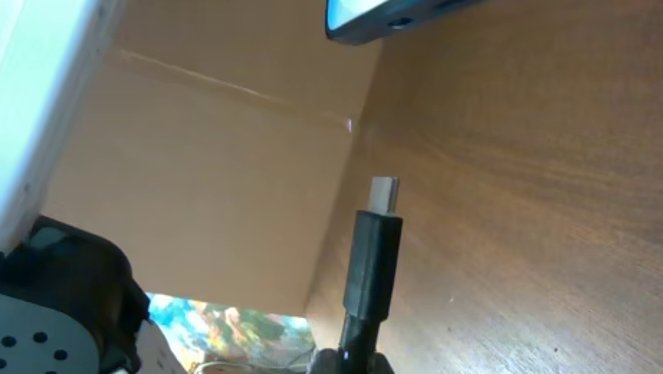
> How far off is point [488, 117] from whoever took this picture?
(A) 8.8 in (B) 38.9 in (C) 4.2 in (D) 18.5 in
(D)
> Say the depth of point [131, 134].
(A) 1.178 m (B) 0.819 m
(B)
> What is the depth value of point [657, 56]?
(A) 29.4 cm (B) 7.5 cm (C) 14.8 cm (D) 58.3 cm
(A)
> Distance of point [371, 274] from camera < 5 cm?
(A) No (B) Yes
(A)
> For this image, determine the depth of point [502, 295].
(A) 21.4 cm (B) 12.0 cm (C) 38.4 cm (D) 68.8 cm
(C)
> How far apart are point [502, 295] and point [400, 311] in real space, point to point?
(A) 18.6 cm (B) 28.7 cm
(A)
